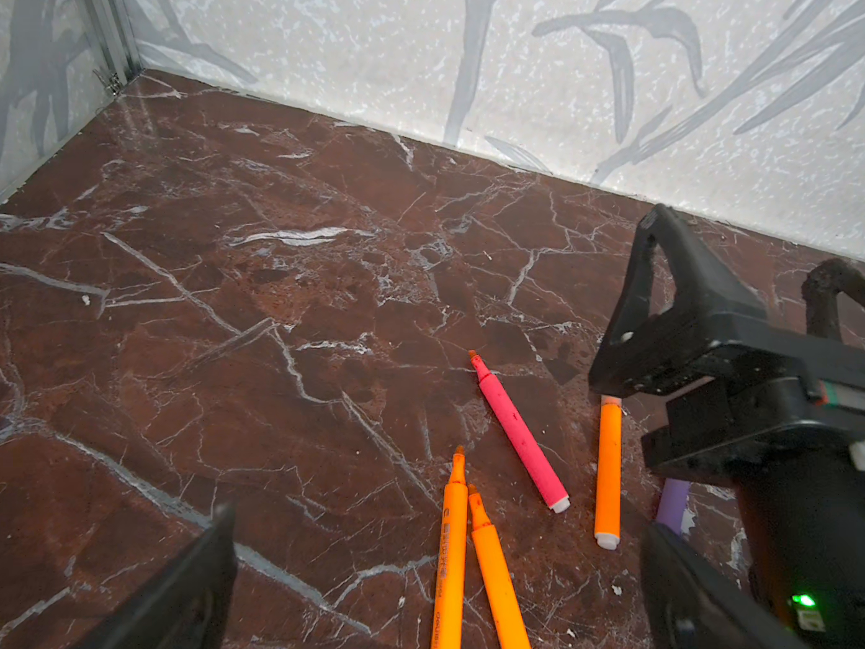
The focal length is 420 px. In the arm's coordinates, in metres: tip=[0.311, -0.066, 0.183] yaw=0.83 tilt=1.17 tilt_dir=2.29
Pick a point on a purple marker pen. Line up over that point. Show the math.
Purple marker pen: at (673, 502)
Spot straight below the gripper: (357, 627)
Error right in the image ≈ 0.214 m
Error up in the image ≈ 0.067 m
Image right, in the arm's axes = (cos(yaw), sin(yaw)) = (cos(0.83), sin(0.83)) = (0.675, 0.738)
Image up, in the arm's axes = (-sin(yaw), cos(yaw)) = (-0.738, 0.675)
Move = error right * image right + error up * image up = 0.214 * (0.675, 0.738) + 0.067 * (-0.738, 0.675) = (0.095, 0.203) m
Target = tip + move = (0.311, -0.066) + (0.095, 0.203) = (0.406, 0.137) m
Length of the move = sqrt(0.095^2 + 0.203^2) = 0.224 m
Lined up before moving (within 0.02 m)? 0.224 >= 0.02, so no
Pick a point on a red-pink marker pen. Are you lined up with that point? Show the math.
Red-pink marker pen: at (520, 438)
Spot straight below the gripper: (357, 627)
Error right in the image ≈ 0.102 m
Error up in the image ≈ 0.102 m
Image right, in the arm's axes = (cos(yaw), sin(yaw)) = (cos(0.83), sin(0.83)) = (0.675, 0.738)
Image up, in the arm's axes = (-sin(yaw), cos(yaw)) = (-0.738, 0.675)
Move = error right * image right + error up * image up = 0.102 * (0.675, 0.738) + 0.102 * (-0.738, 0.675) = (-0.006, 0.144) m
Target = tip + move = (0.311, -0.066) + (-0.006, 0.144) = (0.305, 0.078) m
Length of the move = sqrt((-0.006)^2 + 0.144^2) = 0.144 m
Lined up (within 0.02 m)? 0.144 >= 0.02, so no
